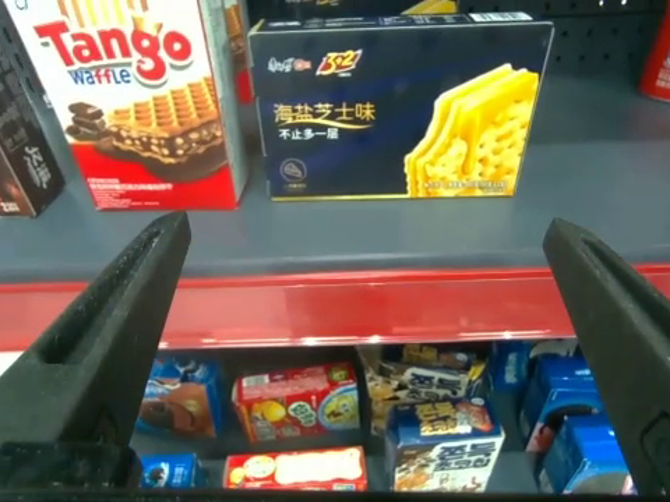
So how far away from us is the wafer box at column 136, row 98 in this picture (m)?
roughly 0.251 m
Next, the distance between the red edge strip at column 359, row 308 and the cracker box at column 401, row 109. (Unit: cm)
roughly 11.7 cm
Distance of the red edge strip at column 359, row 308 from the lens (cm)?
roughly 25.6 cm
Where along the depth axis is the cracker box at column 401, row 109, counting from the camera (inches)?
roughly 10.5 in
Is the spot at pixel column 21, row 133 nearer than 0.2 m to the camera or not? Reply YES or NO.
NO
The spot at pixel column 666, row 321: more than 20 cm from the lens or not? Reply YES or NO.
NO
